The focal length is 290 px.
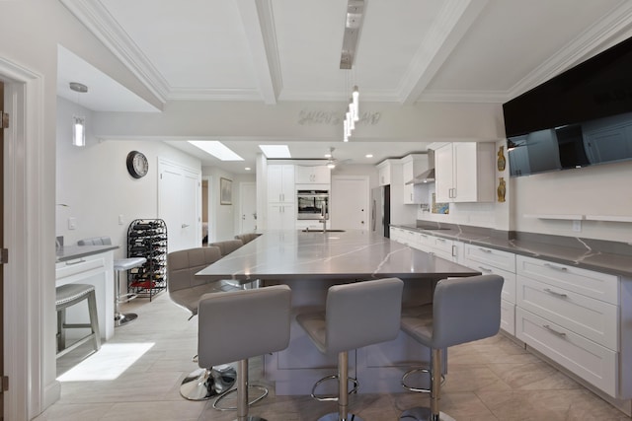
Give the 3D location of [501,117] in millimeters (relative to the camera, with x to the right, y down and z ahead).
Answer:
(2102, -1054, 3244)

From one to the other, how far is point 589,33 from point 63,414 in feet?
14.2

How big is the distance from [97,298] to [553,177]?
4.41 metres

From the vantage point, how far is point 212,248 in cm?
235

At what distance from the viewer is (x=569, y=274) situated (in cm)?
196

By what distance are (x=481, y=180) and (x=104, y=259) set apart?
4.08m

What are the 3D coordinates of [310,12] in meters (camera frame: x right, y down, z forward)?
(-0.04, -1.32, 1.90)

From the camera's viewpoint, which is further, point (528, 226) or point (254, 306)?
point (528, 226)

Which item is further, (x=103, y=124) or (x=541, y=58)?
(x=103, y=124)

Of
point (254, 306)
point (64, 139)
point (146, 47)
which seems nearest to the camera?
point (254, 306)

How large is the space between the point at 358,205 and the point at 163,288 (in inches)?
181

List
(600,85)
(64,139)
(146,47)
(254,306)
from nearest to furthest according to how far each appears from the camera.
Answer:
1. (254,306)
2. (600,85)
3. (146,47)
4. (64,139)

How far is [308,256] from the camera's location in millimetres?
1928

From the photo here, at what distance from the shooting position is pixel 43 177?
1.69m

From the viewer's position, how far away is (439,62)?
7.63 feet

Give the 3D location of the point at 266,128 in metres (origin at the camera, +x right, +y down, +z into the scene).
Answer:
(-0.56, -0.92, 3.22)

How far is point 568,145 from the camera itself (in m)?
2.32

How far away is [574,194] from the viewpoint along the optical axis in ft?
8.16

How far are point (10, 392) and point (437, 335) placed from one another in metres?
2.33

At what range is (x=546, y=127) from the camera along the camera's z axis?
8.11 ft

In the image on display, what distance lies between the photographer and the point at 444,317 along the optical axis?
1.30 m

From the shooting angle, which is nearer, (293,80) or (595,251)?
(595,251)

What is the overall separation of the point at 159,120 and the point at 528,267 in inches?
151
